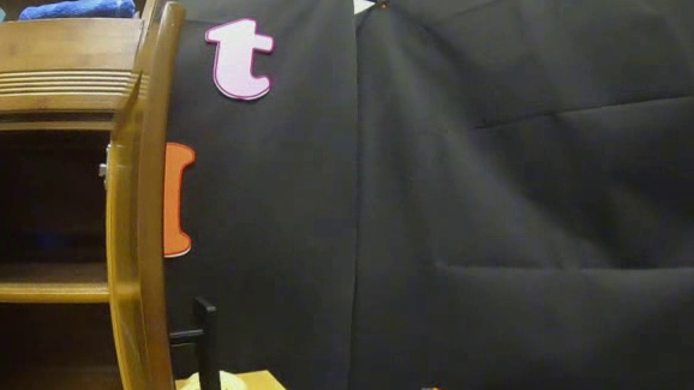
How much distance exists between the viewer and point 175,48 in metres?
0.169

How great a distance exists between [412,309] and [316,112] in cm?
73.0

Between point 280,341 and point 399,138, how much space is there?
796mm

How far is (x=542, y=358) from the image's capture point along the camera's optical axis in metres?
0.664

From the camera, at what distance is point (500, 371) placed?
732mm

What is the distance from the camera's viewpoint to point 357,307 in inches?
45.97

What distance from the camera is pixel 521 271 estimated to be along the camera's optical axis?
76.0cm

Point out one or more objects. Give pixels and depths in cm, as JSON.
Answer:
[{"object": "blue cloth", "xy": [79, 9], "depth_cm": 37.7}]

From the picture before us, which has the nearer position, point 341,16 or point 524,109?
point 524,109

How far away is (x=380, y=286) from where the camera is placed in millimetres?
1106

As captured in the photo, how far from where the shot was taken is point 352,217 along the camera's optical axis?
1.209 m

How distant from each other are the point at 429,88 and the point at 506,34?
1.011ft

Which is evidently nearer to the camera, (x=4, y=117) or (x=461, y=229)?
(x=4, y=117)

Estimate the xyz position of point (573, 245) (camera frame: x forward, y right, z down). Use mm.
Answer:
(679, 465, 102)

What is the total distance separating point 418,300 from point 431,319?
0.074 meters

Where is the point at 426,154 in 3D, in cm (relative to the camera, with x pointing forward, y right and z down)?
(106.5, 22.7, -13.4)

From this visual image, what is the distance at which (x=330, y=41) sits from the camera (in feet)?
4.059

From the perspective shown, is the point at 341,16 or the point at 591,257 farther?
the point at 341,16
